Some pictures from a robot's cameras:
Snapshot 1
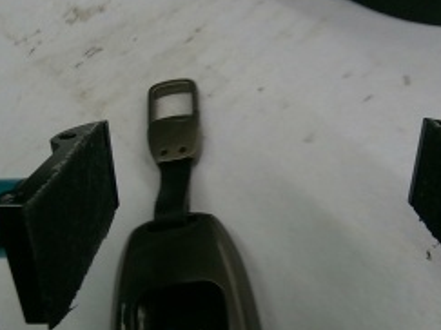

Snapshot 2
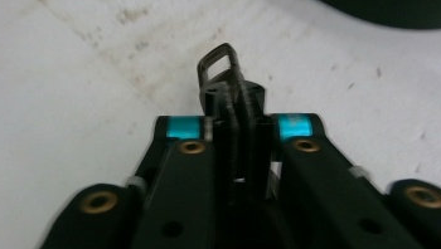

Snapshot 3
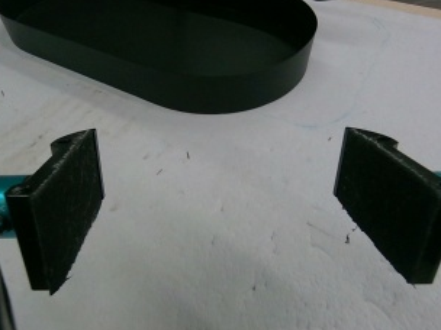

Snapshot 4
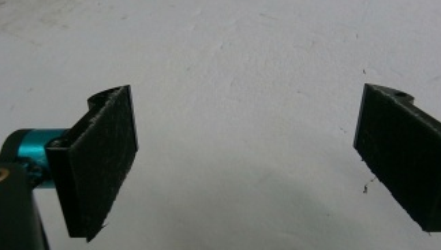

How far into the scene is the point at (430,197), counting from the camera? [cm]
7.5
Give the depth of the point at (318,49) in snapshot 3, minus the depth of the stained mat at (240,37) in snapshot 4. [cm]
7.5
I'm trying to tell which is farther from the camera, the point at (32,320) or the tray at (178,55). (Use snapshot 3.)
tray at (178,55)
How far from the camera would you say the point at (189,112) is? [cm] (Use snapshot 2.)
14.5
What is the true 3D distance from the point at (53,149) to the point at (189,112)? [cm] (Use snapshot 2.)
7.2
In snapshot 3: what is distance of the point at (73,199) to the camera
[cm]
8.4
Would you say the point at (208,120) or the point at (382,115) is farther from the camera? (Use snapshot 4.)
point at (208,120)
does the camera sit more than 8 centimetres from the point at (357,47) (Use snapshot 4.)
yes
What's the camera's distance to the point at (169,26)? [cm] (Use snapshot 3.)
29.1
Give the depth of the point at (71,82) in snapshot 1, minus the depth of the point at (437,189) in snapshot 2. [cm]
11.2
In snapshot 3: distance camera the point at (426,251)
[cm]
7.7
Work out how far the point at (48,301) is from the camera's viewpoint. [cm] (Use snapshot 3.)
12.7
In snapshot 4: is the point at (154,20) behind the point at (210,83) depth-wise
yes
